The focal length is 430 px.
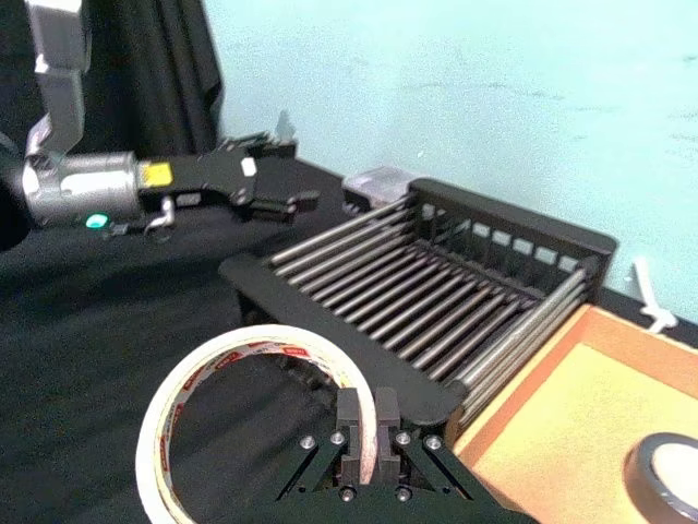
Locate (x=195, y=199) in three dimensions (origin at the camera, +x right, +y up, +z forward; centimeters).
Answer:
(-13.6, 6.0, 37.4)

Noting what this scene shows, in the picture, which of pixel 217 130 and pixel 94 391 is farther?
pixel 217 130

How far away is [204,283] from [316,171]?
357 millimetres

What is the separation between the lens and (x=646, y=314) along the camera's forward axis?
0.41 m

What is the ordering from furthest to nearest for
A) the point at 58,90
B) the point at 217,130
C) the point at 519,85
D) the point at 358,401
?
1. the point at 217,130
2. the point at 519,85
3. the point at 58,90
4. the point at 358,401

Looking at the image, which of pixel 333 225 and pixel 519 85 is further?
pixel 333 225

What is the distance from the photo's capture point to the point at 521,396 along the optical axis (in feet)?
1.02

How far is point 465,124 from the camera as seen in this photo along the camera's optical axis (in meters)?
0.53

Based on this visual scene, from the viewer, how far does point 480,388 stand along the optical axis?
260mm

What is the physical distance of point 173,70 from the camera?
97.2 cm

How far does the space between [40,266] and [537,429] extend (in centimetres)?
57.2

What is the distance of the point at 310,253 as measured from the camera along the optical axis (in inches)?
15.95

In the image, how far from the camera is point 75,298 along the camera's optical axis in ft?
1.51

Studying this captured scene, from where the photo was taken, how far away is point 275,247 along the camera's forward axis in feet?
1.79

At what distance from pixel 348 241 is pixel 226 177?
0.13 m

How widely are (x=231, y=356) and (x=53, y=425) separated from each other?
23.0 centimetres

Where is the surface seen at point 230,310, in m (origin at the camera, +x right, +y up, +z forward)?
(-0.122, -0.043, 0.435)

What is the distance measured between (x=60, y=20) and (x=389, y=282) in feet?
1.09

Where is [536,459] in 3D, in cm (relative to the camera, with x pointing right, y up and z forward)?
(12.5, -12.9, 28.8)

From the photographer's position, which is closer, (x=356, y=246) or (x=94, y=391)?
(x=94, y=391)

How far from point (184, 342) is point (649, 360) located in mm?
401

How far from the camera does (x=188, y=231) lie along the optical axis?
0.59m

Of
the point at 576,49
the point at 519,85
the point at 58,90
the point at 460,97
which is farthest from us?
the point at 460,97
